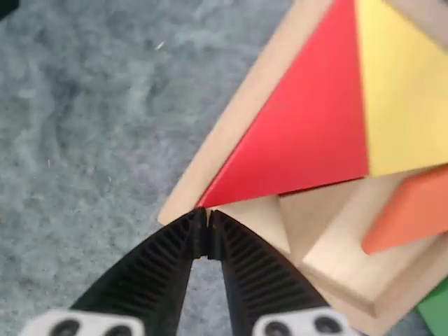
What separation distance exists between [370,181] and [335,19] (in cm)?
6.5

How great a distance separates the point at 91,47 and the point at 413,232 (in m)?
0.14

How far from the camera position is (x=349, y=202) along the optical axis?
134 mm

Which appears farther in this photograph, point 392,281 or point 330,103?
point 392,281

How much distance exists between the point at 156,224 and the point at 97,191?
28mm

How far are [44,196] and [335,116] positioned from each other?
121 millimetres

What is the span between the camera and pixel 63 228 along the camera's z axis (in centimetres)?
13.7

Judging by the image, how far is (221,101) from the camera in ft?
0.40

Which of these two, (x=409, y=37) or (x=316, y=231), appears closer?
(x=409, y=37)

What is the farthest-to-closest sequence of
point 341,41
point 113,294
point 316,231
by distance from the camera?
point 316,231 > point 341,41 > point 113,294

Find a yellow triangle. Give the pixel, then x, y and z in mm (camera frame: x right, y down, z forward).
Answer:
(399, 92), at (60, -27, 112)

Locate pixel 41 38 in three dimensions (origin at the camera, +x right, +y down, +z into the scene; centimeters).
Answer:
(-6.7, -4.6, 11.2)

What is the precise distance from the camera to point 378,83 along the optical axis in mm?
111

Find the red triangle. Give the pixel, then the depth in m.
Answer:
(301, 134), 0.116 m

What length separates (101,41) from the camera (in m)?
0.11

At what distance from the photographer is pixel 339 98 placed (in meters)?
0.11

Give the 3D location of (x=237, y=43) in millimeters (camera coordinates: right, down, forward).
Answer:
(2, -45, 115)

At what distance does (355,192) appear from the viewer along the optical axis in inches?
5.22

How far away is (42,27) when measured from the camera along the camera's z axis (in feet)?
0.36
